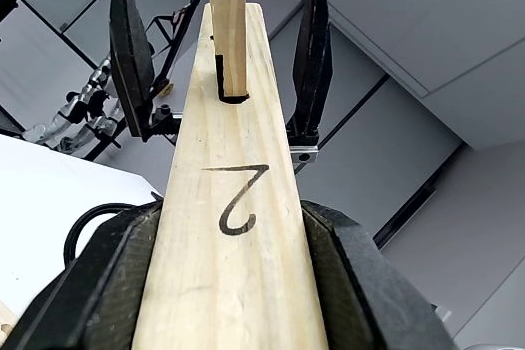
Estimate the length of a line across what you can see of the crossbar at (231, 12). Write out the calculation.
Physical span ≈ 1.1 cm
Opposite edges: (212, 13), (245, 12)
Span in the image = sqrt((245 - 212)^2 + (13 - 12)^2) = 33 px
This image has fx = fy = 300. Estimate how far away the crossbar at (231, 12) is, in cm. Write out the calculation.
Depth = focal length * physical span / span in the image = 300 * 1.1 / 33 = 10.0 cm
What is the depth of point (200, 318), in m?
0.070
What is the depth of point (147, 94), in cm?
17.2
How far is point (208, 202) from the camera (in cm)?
9.4
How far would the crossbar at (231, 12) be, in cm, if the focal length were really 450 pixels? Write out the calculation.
Depth = focal length * physical span / span in the image = 450 * 1.1 / 33 = 15.0 cm
